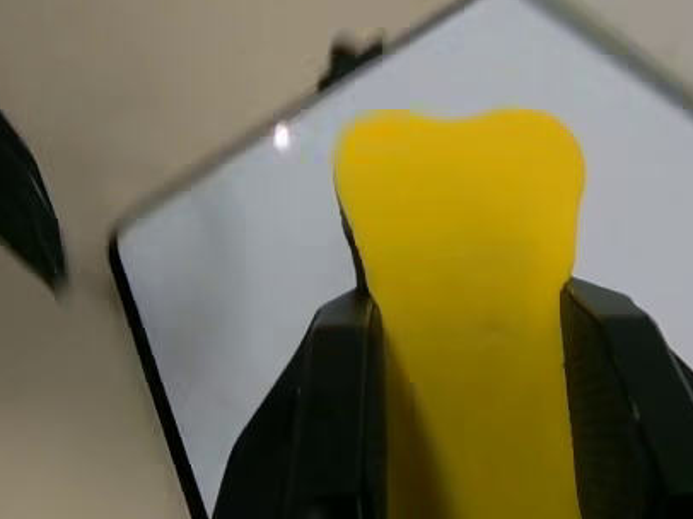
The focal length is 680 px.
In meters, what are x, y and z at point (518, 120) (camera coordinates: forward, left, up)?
(0.101, -0.026, 0.021)

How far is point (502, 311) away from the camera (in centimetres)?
9.4

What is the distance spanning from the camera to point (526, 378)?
9.2 centimetres

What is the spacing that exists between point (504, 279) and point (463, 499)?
0.031 meters

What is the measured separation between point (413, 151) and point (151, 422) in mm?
156

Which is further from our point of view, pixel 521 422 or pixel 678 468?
pixel 521 422

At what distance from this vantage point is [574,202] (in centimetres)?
9.9

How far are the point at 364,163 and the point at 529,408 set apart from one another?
0.138 ft

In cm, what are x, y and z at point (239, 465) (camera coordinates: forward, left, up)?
(6.8, 1.0, -2.0)

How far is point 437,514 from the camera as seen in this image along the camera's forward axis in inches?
3.59

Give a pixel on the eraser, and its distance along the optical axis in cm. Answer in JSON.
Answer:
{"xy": [463, 332], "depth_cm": 9.3}

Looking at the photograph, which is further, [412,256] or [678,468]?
[412,256]

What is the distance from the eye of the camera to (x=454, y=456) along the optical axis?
9.1 cm

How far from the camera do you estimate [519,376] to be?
9.2cm

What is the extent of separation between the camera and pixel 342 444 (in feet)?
0.218

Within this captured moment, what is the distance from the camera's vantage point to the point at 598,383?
77mm
